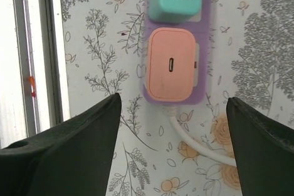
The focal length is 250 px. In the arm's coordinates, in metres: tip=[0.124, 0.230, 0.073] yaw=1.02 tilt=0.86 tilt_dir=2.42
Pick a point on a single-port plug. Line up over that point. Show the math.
Single-port plug: pixel (170, 63)
Going straight down, the gripper lands at: (173, 101)
Gap right in the picture ≈ -0.002 m
Gap up in the picture ≈ 0.023 m
Picture right, in the arm's axes = (cos(yaw), sin(yaw)) = (cos(1.02), sin(1.02)) = (0.523, 0.852)
Picture up, in the arm's axes = (-sin(yaw), cos(yaw)) = (-0.852, 0.523)
Move = gap right · picture right + gap up · picture up = -0.002 · (0.523, 0.852) + 0.023 · (-0.852, 0.523) = (-0.021, 0.010) m
Target = tip + move = (0.124, 0.230) + (-0.021, 0.010) = (0.103, 0.240) m
Length of the move = √((-0.021)² + 0.010²) = 0.023 m
Lined up before the move (within 0.02 m)? 0.023 ≥ 0.02, so no
